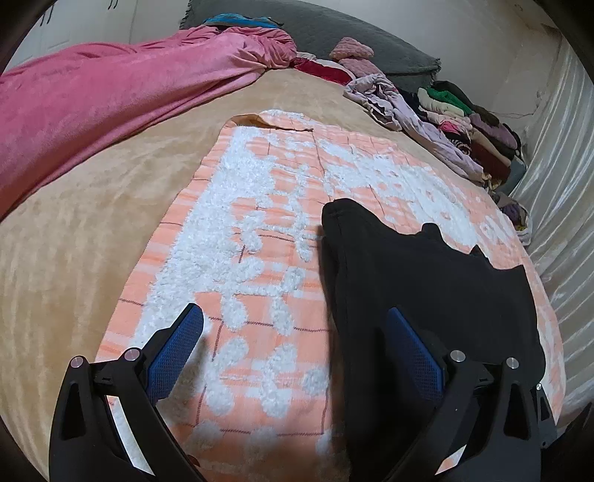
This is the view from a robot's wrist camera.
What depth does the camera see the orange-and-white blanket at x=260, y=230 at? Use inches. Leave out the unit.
7.8
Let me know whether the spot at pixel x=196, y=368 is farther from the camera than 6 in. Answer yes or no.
No.
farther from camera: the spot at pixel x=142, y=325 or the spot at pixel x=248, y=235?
spot at pixel x=248, y=235
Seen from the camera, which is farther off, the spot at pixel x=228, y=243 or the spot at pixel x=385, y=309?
spot at pixel x=228, y=243
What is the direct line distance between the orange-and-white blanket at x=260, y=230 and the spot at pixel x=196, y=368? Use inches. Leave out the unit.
4.9
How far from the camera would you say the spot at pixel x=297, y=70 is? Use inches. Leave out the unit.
45.1
